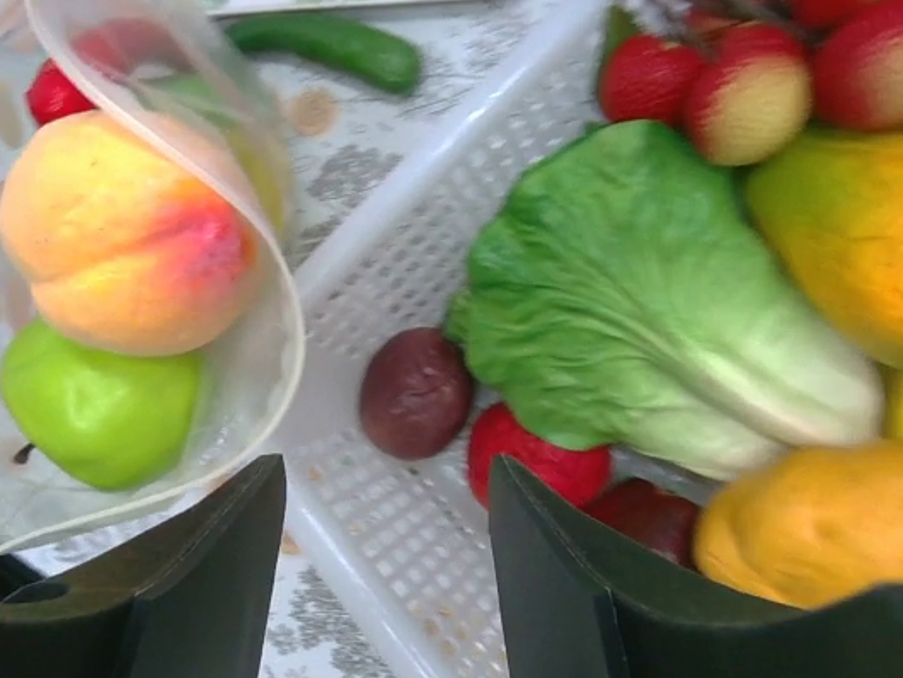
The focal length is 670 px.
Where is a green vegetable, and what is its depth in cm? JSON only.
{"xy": [626, 310], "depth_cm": 24.7}
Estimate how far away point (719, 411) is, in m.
0.254
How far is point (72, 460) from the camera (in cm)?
23.9
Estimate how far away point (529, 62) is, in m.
0.255
